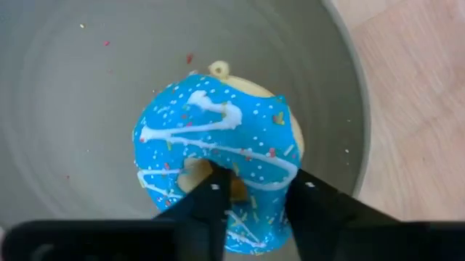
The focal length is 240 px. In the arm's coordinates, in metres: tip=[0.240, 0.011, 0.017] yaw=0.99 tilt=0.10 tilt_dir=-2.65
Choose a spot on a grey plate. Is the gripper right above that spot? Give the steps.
Grey plate: pixel (73, 109)
Spot straight below the gripper: (257, 170)
Gap right in the picture ≈ -0.099 m
Gap up in the picture ≈ 0.023 m
Picture right, in the arm's axes = (cos(yaw), sin(yaw)) = (cos(0.99), sin(0.99)) = (0.549, 0.836)
Picture up, in the arm's axes = (-sin(yaw), cos(yaw)) = (-0.836, 0.549)
Move = gap right × picture right + gap up × picture up = -0.099 × (0.549, 0.836) + 0.023 × (-0.836, 0.549) = (-0.074, -0.070) m
New position = tip + move = (0.240, 0.011) + (-0.074, -0.070) = (0.166, -0.059) m
Distance to move = √((-0.074)² + (-0.070)²) = 0.102 m
Lined up (within 0.02 m)? 0.102 ≥ 0.02, so no
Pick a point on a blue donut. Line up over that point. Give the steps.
Blue donut: pixel (217, 151)
Spot straight below the gripper: (257, 170)
Gap right in the picture ≈ -0.015 m
Gap up in the picture ≈ 0.018 m
Picture right, in the arm's axes = (cos(yaw), sin(yaw)) = (cos(0.99), sin(0.99)) = (0.549, 0.836)
Picture up, in the arm's axes = (-sin(yaw), cos(yaw)) = (-0.836, 0.549)
Move = gap right × picture right + gap up × picture up = -0.015 × (0.549, 0.836) + 0.018 × (-0.836, 0.549) = (-0.023, -0.003) m
New position = tip + move = (0.240, 0.011) + (-0.023, -0.003) = (0.217, 0.008) m
Distance to move = √((-0.023)² + (-0.003)²) = 0.023 m
Already lined up (within 0.02 m)? 0.023 ≥ 0.02, so no
